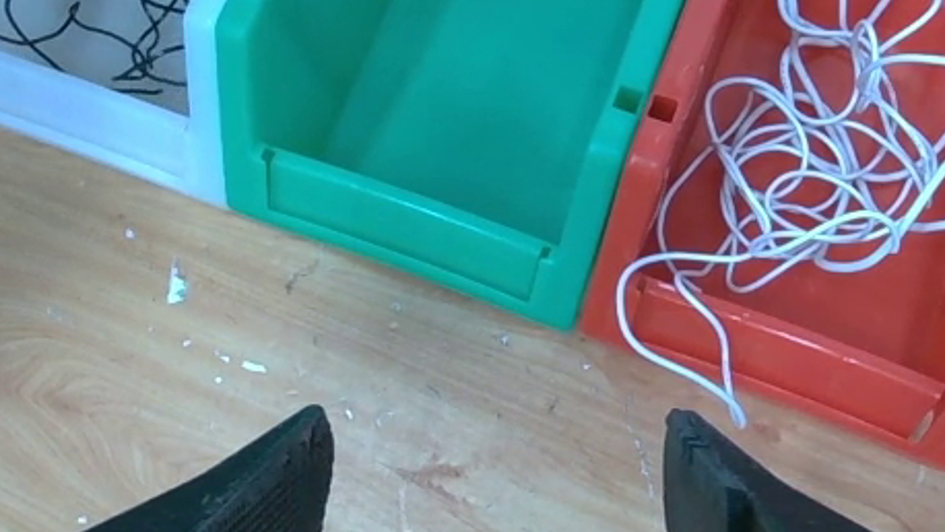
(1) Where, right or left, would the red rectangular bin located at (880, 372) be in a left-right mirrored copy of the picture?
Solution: left
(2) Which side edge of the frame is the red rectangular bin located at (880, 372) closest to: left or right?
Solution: right
